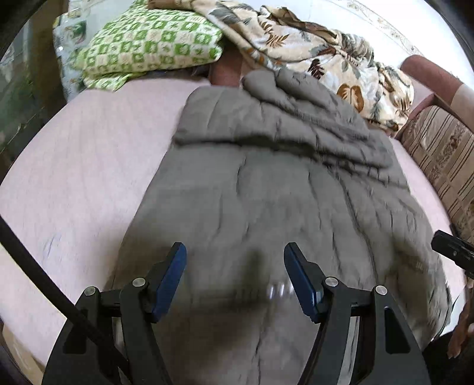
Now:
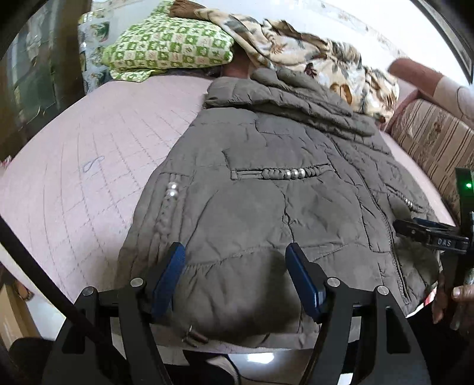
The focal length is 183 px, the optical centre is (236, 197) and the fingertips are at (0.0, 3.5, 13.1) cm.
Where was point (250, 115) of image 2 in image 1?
[234, 155]
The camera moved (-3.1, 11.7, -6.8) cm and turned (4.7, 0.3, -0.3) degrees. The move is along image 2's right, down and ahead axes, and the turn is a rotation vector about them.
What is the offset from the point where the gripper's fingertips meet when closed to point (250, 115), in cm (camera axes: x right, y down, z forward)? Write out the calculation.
In image 1: (234, 155)
Lens distortion: too large to triangulate
Estimated depth: about 30.0 cm
Right of the camera: about 2.6 cm
Down from the camera: about -14.7 cm
From the fingertips = (right, down, depth) - fingertips = (2.6, -14.7, 30.0) - (0.0, 3.5, 13.1) = (2.6, -18.2, 16.9) cm
Between the fingers? no
